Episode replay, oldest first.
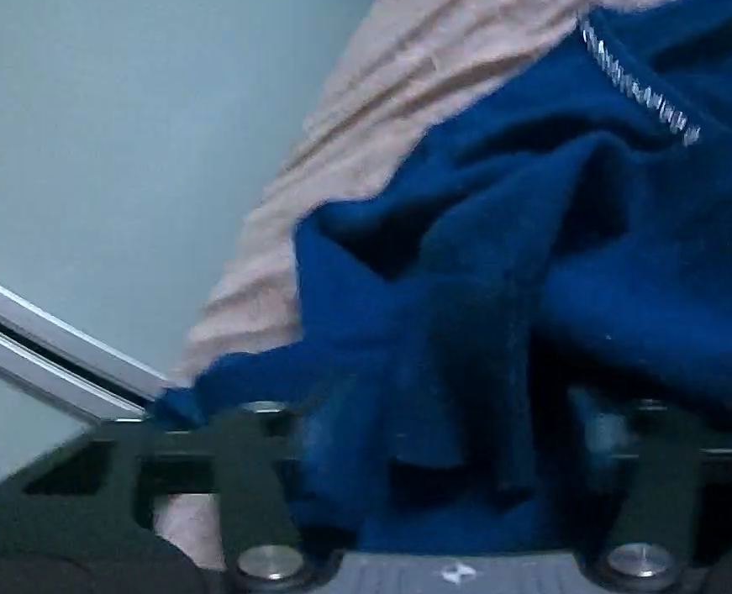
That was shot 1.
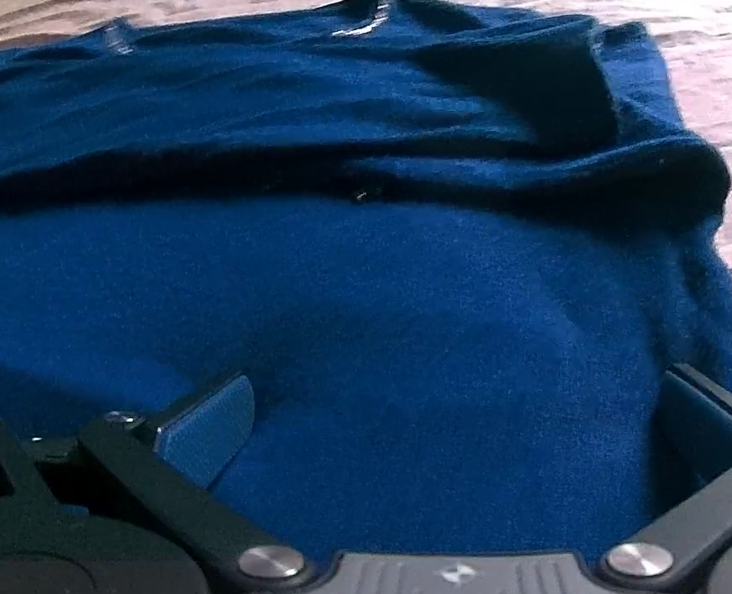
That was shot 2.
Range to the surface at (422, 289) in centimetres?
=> I'd estimate 17.6 cm.
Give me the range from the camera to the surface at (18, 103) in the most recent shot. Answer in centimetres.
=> It's roughly 29.8 cm from the lens.
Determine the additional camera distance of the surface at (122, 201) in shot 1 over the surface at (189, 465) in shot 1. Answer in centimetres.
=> Approximately 69.5 cm.
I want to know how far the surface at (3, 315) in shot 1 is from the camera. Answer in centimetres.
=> 69.8 cm, roughly.
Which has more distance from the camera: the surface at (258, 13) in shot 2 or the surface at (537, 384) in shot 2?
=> That's the surface at (258, 13) in shot 2.
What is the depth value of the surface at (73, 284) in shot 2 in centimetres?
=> It's roughly 19.3 cm from the lens.
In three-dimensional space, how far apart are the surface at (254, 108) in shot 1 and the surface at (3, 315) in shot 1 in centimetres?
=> About 44.7 cm.
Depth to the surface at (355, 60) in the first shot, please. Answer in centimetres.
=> Estimated at 53.3 cm.
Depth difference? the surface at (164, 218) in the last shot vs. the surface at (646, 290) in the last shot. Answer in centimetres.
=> My estimate is 5.1 cm.
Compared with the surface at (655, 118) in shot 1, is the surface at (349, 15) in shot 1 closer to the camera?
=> No
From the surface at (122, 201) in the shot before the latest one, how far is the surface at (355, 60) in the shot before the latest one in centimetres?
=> Looks like 41.0 cm.
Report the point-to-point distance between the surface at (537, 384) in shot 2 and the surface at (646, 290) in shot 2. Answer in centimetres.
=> 4.7 cm
